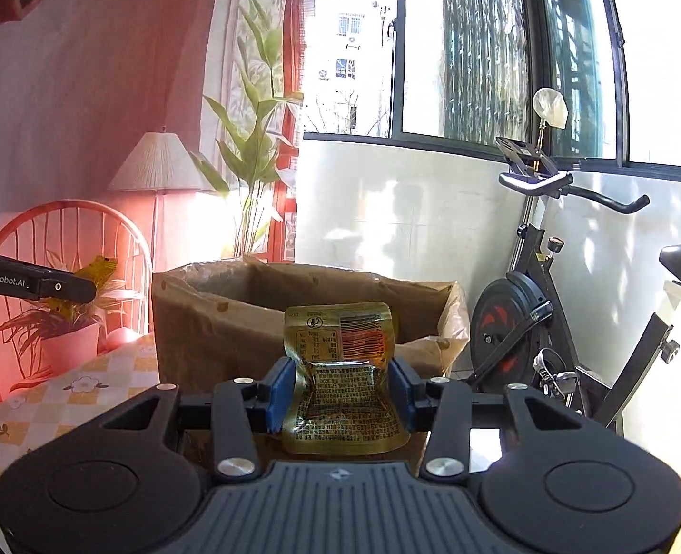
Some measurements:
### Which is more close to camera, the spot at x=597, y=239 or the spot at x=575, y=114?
The spot at x=597, y=239, it seems.

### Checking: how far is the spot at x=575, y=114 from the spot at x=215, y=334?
Close to 1.818 meters.

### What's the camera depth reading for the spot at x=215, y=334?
Its depth is about 0.289 meters.

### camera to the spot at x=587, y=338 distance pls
1.061 meters from the camera.

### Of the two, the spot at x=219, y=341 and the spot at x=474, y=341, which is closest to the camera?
The spot at x=219, y=341 is nearer.

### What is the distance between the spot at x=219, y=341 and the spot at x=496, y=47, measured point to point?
Somewhere around 1.851 meters.

